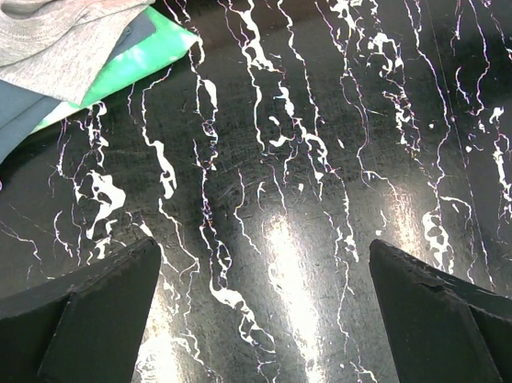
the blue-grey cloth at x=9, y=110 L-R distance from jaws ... left 196 mm
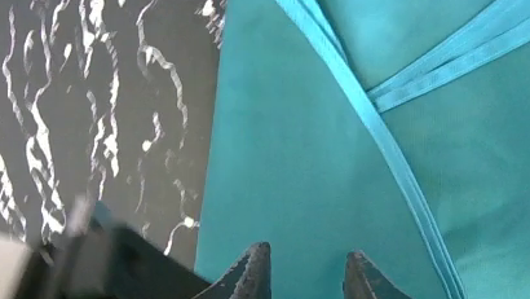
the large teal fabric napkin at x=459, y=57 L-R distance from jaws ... right 76 mm
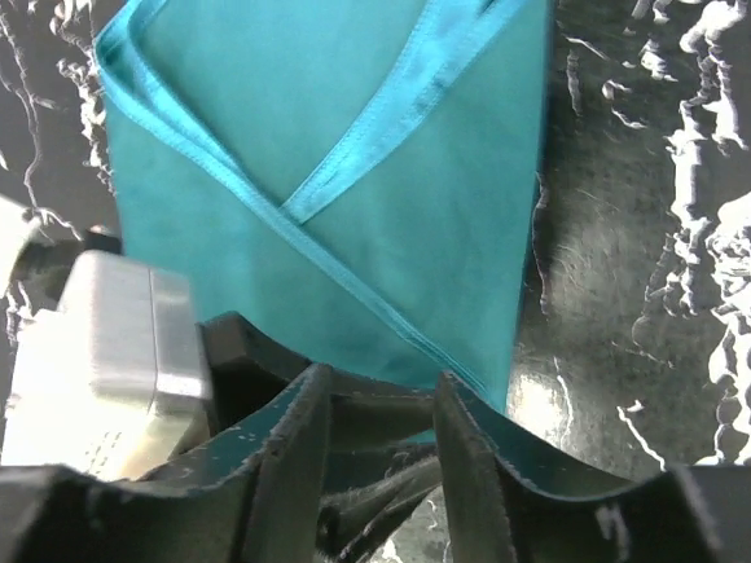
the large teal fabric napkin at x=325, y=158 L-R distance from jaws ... left 25 mm
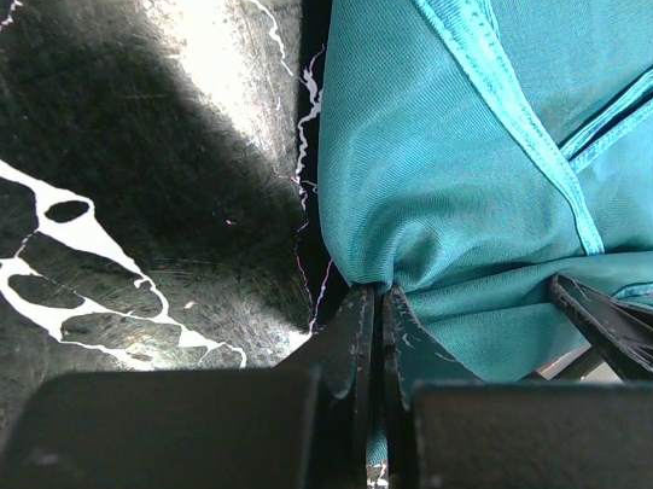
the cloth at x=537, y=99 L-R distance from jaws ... right 51 mm
